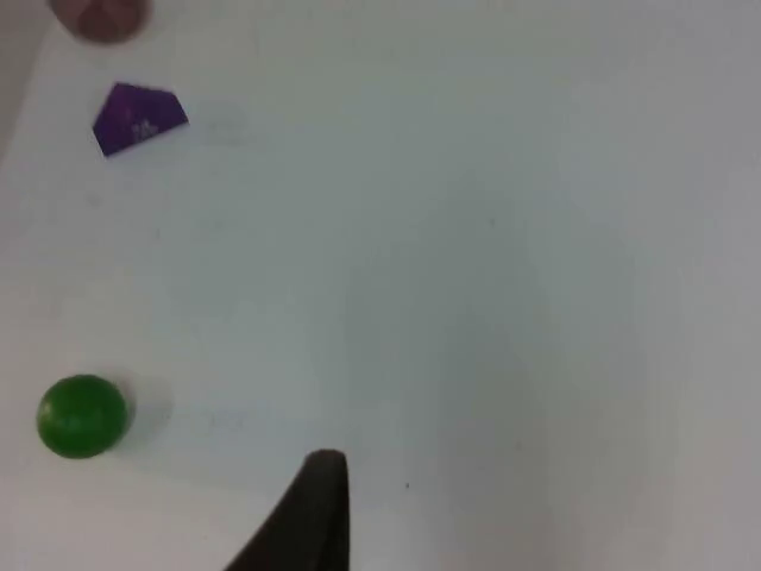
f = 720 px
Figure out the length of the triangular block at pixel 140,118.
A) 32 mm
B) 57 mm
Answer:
B
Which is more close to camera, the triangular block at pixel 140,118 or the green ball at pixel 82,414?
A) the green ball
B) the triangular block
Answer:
A
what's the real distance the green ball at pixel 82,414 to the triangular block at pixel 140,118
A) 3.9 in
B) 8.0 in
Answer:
B
